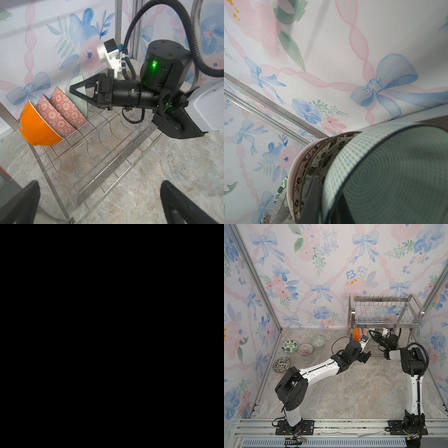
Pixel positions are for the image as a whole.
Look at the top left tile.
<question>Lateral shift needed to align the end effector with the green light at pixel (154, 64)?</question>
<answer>8.3 centimetres to the right to line up with the green light at pixel (154, 64).</answer>
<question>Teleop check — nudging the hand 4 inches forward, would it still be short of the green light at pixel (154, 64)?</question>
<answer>Yes.</answer>
